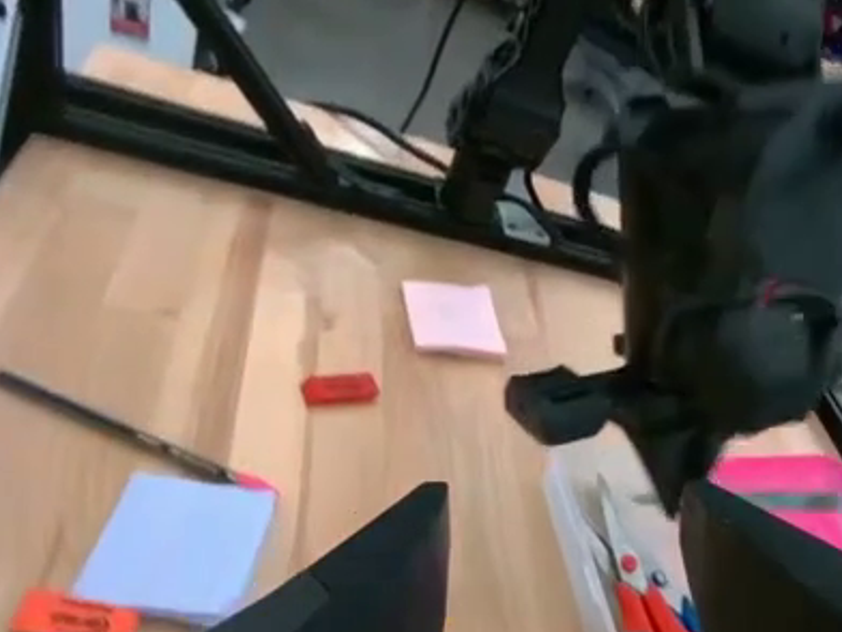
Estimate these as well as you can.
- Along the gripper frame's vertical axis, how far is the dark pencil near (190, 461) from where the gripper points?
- 119 millimeters down.
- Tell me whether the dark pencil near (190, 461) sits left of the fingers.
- Yes.
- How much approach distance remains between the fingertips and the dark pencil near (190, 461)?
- Around 251 millimeters.
